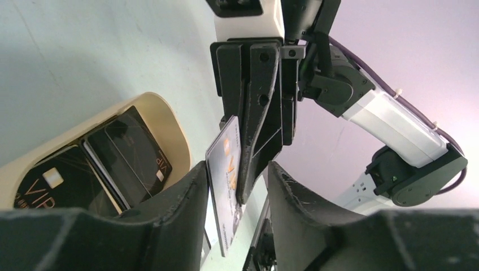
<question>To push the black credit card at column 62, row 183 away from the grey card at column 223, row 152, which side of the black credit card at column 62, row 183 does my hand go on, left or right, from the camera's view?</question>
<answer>Right</answer>
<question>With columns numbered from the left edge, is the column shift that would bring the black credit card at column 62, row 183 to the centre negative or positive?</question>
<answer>Positive</answer>
